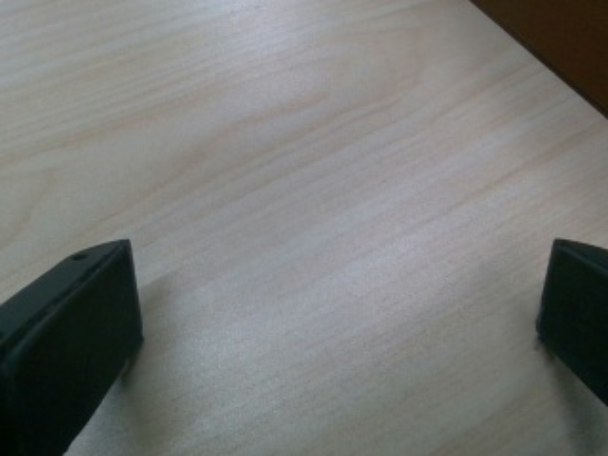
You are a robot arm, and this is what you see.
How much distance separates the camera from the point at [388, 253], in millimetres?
around 107 mm
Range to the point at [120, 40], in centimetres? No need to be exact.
around 14 cm
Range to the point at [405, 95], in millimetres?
around 131 mm
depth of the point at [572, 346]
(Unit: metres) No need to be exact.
around 0.08 m
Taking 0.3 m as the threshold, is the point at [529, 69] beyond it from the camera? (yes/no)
no
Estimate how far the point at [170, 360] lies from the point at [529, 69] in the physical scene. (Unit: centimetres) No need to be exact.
around 14 cm
